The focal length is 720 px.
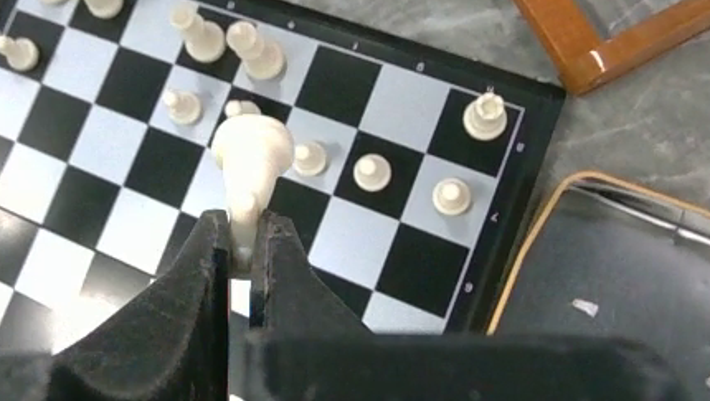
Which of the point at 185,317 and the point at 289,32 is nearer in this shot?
the point at 185,317

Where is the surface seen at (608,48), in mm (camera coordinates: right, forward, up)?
(99, 289, 60)

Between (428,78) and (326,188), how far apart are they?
0.219ft

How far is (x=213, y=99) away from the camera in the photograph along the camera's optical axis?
1.082 ft

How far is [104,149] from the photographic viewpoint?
333 millimetres

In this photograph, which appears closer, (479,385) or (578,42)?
(479,385)

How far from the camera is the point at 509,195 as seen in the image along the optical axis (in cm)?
31.1

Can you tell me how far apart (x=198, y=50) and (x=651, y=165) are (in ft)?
0.679

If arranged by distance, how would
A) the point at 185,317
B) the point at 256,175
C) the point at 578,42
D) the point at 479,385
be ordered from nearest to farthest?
the point at 479,385
the point at 185,317
the point at 256,175
the point at 578,42

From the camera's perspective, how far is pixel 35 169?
336 mm

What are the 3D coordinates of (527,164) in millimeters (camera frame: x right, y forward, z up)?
(72, 312, 16)

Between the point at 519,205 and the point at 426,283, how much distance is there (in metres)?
0.051

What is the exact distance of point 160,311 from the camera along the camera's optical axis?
88mm

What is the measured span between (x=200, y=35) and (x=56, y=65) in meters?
0.080

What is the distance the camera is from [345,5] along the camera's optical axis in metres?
0.345

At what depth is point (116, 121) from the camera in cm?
33.4

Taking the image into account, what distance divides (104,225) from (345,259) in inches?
4.51

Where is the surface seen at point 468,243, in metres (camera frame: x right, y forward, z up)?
(0.046, 0.310, -0.017)

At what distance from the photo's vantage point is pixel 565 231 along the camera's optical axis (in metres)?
0.319

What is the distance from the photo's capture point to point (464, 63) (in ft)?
1.047

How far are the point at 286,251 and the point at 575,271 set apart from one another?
230 mm

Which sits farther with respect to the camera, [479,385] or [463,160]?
[463,160]

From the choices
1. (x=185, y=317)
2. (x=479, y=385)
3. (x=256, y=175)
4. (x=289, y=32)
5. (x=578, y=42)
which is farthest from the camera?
(x=289, y=32)
